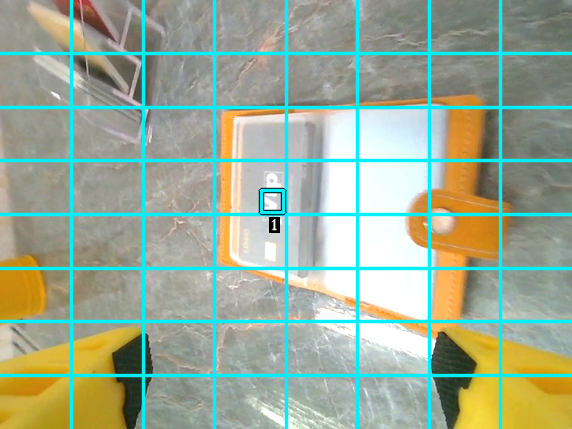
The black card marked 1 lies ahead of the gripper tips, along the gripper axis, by twelve centimetres.
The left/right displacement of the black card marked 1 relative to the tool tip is one centimetre to the left.
